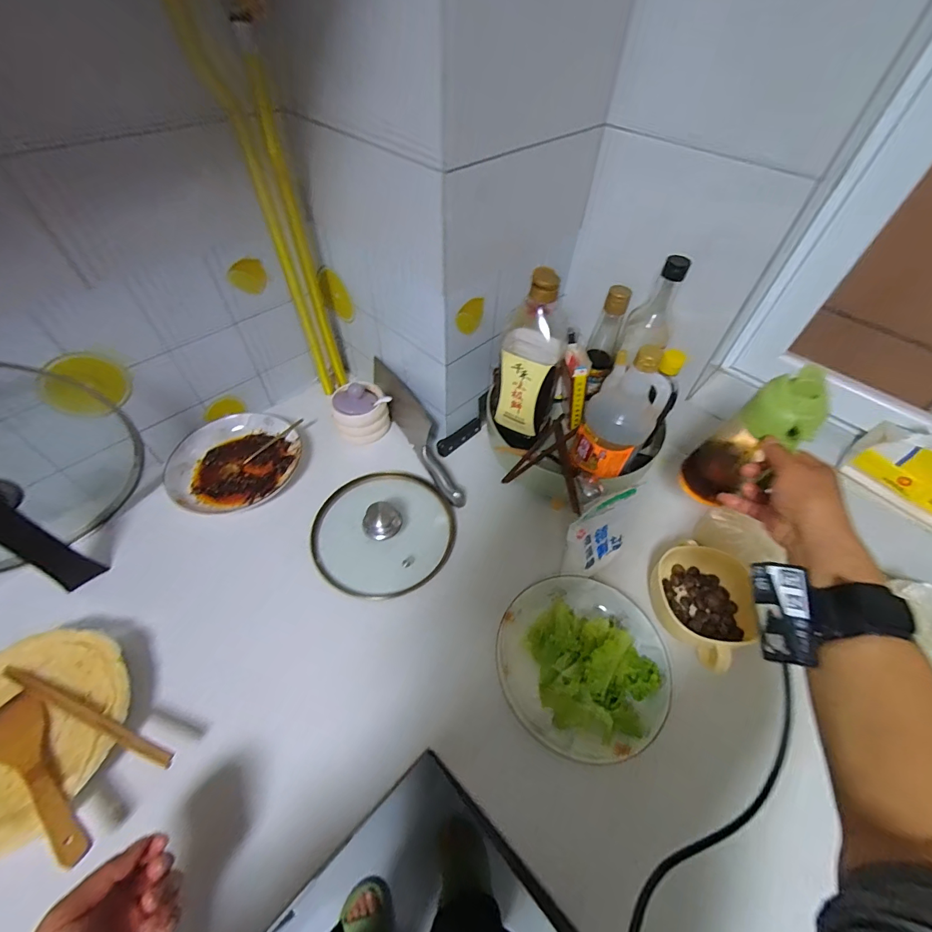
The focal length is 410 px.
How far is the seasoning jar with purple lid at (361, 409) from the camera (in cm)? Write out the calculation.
Edges: (361, 382), (362, 444)
Actual span: about 10.5 cm
Span in pixels = sqrt((362 - 361)^2 + (444 - 382)^2) = 62 px
Distance from the camera = focal length * actual span / span in pixels = 410 * 10.5 / 62 = 69.4 cm
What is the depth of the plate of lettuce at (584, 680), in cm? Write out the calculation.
Edges: (583, 576), (584, 764)
Actual span: about 22.1 cm
Span in pixels = sqrt((584 - 583)^2 + (764 - 576)^2) = 188 px
Distance from the camera = focal length * actual span / span in pixels = 410 * 22.1 / 188 = 48.2 cm
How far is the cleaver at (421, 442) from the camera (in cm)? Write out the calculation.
Edges: (373, 360), (465, 503)
Actual span: about 28.5 cm
Span in pixels = sqrt((465 - 373)^2 + (503 - 360)^2) = 170 px
Distance from the camera = focal length * actual span / span in pixels = 410 * 28.5 / 170 = 68.7 cm
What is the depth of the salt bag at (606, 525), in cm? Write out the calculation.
Edges: (642, 485), (563, 573)
Actual span: about 15.5 cm
Span in pixels = sqrt((642 - 563)^2 + (573 - 485)^2) = 118 px
Distance from the camera = focal length * actual span / span in pixels = 410 * 15.5 / 118 = 53.9 cm
